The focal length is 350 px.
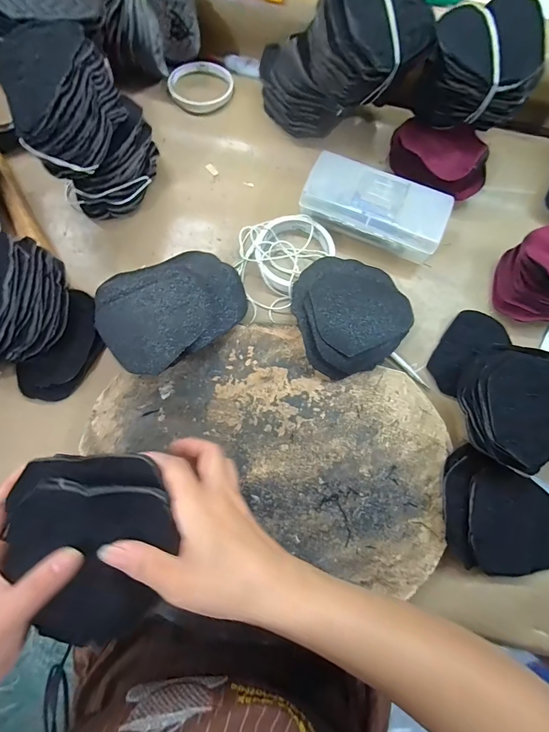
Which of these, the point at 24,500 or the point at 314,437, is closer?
the point at 24,500

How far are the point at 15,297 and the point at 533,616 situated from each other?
55.7cm

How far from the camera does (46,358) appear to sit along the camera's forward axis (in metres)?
0.36

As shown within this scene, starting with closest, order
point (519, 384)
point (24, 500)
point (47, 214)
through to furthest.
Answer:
point (24, 500)
point (519, 384)
point (47, 214)

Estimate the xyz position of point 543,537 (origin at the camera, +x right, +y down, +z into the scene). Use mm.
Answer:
(253, 160, 327)

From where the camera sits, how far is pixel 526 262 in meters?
0.38

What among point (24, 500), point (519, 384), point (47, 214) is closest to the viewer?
point (24, 500)

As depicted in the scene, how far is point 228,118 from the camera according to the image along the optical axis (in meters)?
0.46

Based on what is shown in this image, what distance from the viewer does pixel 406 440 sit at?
34.9 cm

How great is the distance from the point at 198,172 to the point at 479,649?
0.55m

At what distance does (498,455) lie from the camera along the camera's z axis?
0.32m

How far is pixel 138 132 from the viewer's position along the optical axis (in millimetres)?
384

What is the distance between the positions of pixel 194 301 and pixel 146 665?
0.34m

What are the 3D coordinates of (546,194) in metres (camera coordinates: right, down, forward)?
(0.330, -0.207, 0.423)

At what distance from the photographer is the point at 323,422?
0.35m

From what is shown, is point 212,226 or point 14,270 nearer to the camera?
point 14,270

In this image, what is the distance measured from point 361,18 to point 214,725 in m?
0.60

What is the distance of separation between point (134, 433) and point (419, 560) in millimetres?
293

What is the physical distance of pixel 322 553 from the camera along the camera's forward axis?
0.32 m

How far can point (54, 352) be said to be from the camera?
1.181 ft

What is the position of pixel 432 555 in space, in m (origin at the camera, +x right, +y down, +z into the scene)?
(0.145, 0.174, 0.321)

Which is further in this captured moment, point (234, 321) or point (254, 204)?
point (254, 204)

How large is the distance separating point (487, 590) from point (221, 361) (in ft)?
1.09
